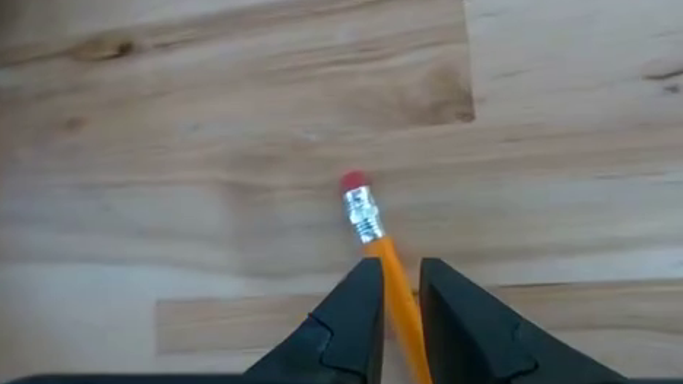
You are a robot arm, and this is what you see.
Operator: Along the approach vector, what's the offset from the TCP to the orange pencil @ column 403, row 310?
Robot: 2.0cm
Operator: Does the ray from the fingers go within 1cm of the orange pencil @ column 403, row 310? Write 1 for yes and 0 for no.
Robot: 0
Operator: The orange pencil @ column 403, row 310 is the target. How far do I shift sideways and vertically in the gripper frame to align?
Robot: right by 0.2cm; down by 2.0cm
